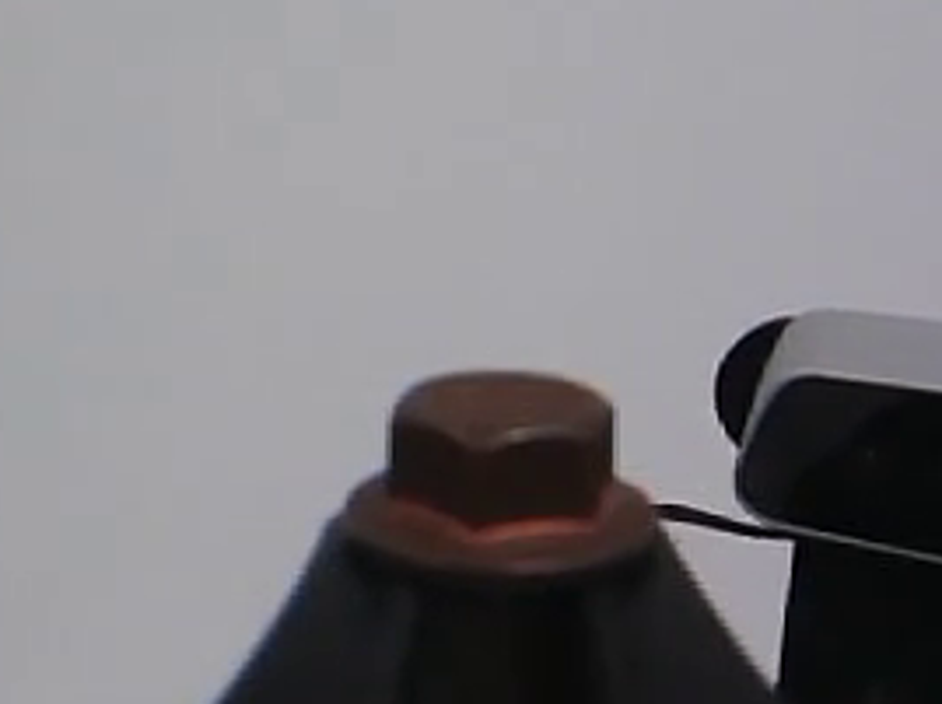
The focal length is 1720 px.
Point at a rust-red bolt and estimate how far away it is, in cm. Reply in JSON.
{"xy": [499, 446], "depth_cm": 10.4}
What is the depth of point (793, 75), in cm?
58.5
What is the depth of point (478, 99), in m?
0.604
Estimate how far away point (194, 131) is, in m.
0.623
